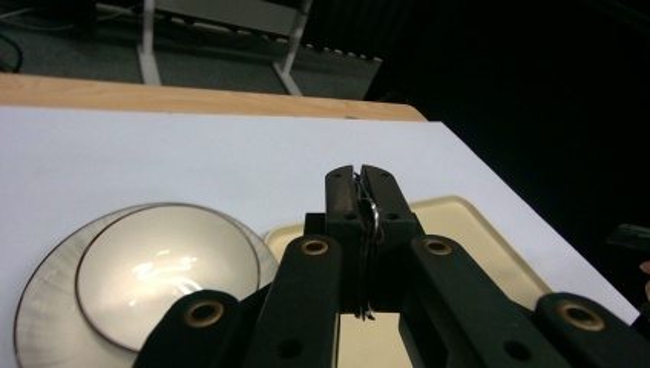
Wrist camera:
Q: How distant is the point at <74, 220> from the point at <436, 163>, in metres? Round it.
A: I'd say 0.56 metres.
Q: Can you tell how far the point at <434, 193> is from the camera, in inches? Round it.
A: The depth is 22 inches.
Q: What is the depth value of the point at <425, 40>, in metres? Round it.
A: It's about 1.42 metres away.
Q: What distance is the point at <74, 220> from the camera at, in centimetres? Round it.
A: 29 centimetres, roughly.
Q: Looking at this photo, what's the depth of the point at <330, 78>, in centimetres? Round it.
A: Around 232 centimetres.
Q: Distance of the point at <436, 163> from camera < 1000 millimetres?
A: Yes
